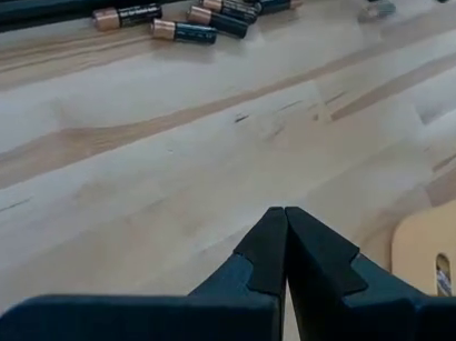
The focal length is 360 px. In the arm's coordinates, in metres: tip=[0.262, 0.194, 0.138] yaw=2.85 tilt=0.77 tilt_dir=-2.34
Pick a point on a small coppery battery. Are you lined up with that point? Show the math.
Small coppery battery: at (111, 19)
Where the gripper would land if lowered straight down: (182, 255)
Gap right in the picture ≈ -0.063 m
Gap up in the picture ≈ 0.159 m
Picture right, in the arm's axes = (cos(yaw), sin(yaw)) = (cos(2.85), sin(2.85)) = (-0.958, 0.287)
Picture up, in the arm's axes = (-sin(yaw), cos(yaw)) = (-0.287, -0.958)
Move = gap right × picture right + gap up × picture up = -0.063 × (-0.958, 0.287) + 0.159 × (-0.287, -0.958) = (0.015, -0.170) m
Goal = tip + move = (0.262, 0.194) + (0.015, -0.170) = (0.277, 0.024) m
Length of the move = √(0.015² + (-0.170)²) = 0.171 m
Lined up (within 0.02 m)? 0.171 ≥ 0.02, so no
